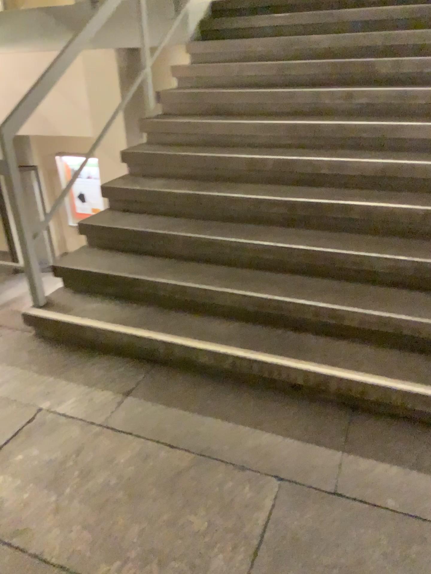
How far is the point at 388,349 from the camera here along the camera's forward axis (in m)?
2.11

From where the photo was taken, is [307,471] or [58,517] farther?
[307,471]

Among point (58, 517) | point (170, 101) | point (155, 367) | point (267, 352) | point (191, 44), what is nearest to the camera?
point (58, 517)

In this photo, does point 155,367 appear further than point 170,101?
No

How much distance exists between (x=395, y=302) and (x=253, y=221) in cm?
94

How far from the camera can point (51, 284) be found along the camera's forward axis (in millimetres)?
2777

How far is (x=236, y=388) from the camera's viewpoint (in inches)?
85.1

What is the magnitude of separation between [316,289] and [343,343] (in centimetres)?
30

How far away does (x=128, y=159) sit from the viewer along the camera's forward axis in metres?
3.23

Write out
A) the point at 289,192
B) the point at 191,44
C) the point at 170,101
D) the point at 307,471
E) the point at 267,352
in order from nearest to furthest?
the point at 307,471 < the point at 267,352 < the point at 289,192 < the point at 170,101 < the point at 191,44

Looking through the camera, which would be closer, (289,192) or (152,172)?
(289,192)

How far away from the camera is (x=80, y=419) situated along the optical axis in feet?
6.61

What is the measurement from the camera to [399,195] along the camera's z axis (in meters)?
2.59

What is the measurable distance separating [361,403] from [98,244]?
1.78m

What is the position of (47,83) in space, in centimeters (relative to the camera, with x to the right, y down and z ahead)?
(-86, -102, 243)

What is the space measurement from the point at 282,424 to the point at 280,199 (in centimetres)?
130

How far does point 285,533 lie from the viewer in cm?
150

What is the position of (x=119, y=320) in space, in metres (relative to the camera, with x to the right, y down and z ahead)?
(-0.49, 0.21, 2.44)

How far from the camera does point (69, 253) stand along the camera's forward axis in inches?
109

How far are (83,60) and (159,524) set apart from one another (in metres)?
4.13

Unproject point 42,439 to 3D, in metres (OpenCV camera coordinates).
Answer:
(-0.70, 0.65, 1.92)

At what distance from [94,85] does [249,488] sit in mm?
4008

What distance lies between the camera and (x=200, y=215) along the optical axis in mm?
2854
